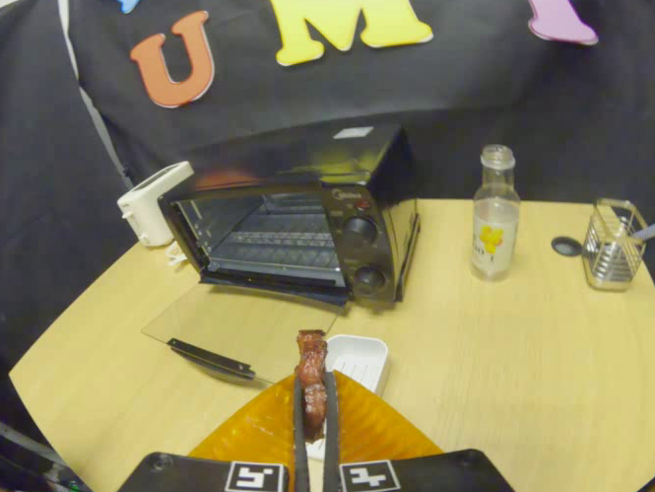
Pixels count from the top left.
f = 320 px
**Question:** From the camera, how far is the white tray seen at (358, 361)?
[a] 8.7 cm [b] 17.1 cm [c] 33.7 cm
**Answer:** [c] 33.7 cm

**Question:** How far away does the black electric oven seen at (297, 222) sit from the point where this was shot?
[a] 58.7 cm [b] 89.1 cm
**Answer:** [a] 58.7 cm

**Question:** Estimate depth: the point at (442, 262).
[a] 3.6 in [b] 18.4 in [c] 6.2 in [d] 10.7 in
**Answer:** [b] 18.4 in

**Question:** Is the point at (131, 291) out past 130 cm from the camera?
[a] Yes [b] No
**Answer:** [b] No

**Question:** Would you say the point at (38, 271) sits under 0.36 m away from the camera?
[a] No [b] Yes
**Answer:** [a] No

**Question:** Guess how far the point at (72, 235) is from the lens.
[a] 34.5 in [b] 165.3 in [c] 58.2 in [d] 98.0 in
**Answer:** [a] 34.5 in

